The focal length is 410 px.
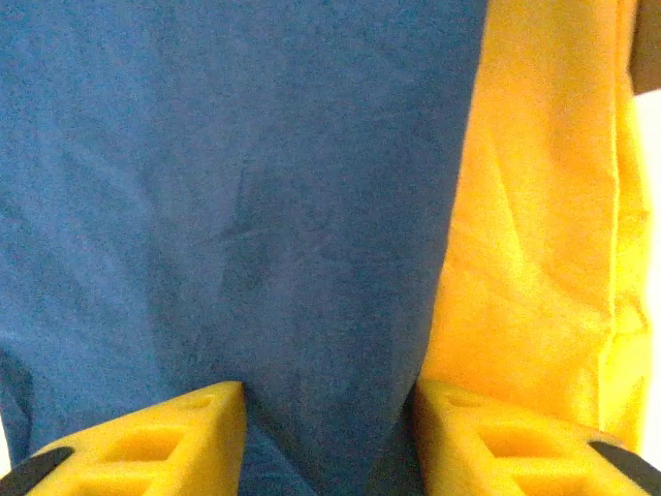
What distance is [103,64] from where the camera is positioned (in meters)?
0.079

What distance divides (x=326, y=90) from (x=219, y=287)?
0.140 feet

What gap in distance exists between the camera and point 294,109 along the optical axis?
0.071 metres

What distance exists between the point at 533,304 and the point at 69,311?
0.328 ft

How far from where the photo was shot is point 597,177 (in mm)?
63

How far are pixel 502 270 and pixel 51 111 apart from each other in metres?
0.096

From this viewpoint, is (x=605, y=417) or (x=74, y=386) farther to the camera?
(x=74, y=386)

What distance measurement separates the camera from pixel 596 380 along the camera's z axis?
0.071 m

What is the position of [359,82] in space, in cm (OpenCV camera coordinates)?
(0.6, -2.8, 6.8)

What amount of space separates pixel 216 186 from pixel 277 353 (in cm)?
3.5

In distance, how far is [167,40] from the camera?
75 mm

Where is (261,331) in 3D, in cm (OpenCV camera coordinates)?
(-1.3, 1.6, 8.1)

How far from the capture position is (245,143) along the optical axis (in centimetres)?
7.4

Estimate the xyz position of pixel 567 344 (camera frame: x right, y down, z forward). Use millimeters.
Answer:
(44, 17, 72)

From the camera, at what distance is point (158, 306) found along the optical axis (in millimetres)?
86

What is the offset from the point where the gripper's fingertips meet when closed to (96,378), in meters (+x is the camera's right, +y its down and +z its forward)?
(-0.055, -0.004, 0.004)

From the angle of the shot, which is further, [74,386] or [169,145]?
[74,386]

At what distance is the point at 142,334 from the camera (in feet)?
0.291

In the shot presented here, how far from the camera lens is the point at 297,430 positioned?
3.31 inches

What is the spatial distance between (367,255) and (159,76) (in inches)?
2.05

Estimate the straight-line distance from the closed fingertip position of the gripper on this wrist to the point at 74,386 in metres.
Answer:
0.063

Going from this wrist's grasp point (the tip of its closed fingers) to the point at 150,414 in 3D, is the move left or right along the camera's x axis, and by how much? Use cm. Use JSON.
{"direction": "left", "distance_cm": 3.3}
